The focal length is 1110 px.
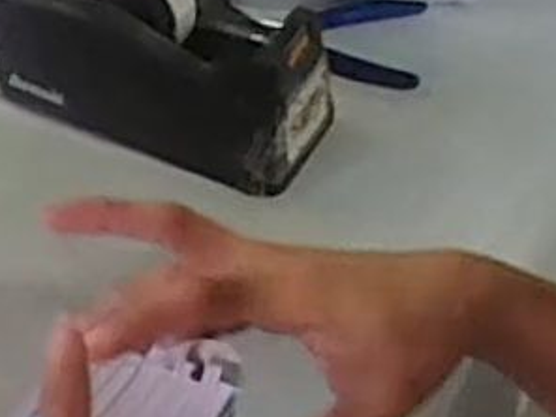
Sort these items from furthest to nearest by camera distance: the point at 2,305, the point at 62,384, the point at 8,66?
the point at 8,66 > the point at 2,305 > the point at 62,384

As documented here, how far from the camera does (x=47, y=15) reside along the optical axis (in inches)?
24.35

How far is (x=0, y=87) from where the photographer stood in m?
0.68

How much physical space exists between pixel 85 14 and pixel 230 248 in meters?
0.27

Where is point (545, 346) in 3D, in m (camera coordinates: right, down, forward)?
(0.096, 0.049, 0.421)

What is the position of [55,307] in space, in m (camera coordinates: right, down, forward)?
(-0.117, 0.052, 0.584)

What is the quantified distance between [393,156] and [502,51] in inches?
4.95

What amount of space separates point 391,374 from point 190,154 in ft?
0.93

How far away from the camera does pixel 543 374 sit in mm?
430

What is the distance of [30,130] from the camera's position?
67.0cm

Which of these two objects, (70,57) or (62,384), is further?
(70,57)

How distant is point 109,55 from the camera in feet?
2.03

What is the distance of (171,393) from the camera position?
395 mm

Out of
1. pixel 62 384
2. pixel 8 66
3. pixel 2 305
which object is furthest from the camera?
pixel 8 66

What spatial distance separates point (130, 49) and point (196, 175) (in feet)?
0.27

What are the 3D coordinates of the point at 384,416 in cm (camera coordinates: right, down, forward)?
(3.4, 6.8, 37.8)

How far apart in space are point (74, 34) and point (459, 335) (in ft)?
1.05

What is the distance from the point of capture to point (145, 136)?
0.64 metres

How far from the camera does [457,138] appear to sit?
0.68 m

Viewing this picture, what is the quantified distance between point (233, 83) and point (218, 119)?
0.03 metres

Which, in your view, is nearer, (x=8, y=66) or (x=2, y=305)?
(x=2, y=305)

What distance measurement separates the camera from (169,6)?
0.60m

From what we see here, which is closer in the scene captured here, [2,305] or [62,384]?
[62,384]
